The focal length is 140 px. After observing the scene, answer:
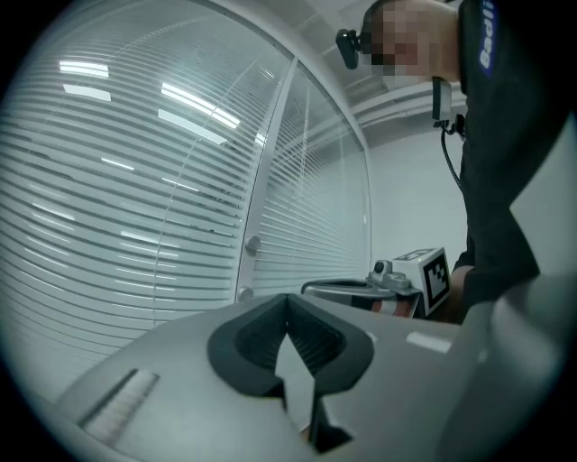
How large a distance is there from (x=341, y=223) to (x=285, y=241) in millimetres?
348

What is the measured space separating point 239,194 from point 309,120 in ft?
1.618

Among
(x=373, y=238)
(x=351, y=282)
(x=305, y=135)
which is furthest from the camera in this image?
(x=373, y=238)

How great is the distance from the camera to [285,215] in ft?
1.185

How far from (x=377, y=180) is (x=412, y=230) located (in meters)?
0.555

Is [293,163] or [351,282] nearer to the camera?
[351,282]

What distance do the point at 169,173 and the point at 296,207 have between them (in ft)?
1.036

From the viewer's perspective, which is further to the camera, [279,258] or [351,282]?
[279,258]

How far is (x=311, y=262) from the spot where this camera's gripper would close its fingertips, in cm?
31.9

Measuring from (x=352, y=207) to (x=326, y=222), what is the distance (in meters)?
0.303

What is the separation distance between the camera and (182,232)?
21.2 cm

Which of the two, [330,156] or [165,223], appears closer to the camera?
[165,223]

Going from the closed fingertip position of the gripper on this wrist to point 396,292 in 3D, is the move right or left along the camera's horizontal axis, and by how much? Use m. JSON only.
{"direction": "right", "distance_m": 0.102}

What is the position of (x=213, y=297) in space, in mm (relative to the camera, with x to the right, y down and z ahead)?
(-153, 139, 239)

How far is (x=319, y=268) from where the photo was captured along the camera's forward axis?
44.6cm

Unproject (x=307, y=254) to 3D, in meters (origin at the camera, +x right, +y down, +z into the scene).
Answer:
(0.058, 0.079, 0.408)

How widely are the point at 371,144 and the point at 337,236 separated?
54.90 inches

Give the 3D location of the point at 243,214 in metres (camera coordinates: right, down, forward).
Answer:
(-0.098, -0.032, 0.288)

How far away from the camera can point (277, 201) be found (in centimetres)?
34.7

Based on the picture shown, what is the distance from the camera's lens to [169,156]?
0.192 metres

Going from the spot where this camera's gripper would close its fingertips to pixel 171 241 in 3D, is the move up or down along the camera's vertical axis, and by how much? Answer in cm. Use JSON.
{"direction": "up", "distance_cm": 3.1}

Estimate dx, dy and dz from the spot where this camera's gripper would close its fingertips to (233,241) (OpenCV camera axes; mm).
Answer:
(-124, -27, 166)

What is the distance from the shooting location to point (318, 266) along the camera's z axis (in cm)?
44.2

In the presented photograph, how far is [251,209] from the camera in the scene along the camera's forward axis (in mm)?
290

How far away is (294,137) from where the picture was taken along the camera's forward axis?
0.416m

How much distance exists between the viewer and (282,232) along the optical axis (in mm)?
350

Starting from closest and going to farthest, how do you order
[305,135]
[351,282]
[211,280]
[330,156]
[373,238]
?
[351,282]
[211,280]
[305,135]
[330,156]
[373,238]
